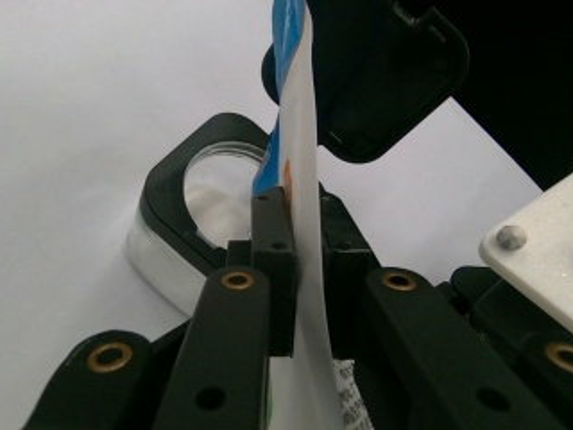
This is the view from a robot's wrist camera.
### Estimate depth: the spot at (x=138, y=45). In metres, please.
Approx. 0.282 m

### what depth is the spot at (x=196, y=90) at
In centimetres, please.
Approx. 29.1 cm

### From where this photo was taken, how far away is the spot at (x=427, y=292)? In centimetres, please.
Approx. 7.4 cm

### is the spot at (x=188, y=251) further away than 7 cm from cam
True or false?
True

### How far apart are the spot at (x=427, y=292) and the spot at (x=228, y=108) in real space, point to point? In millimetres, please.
Approx. 254 mm

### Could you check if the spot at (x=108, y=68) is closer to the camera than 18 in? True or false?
True

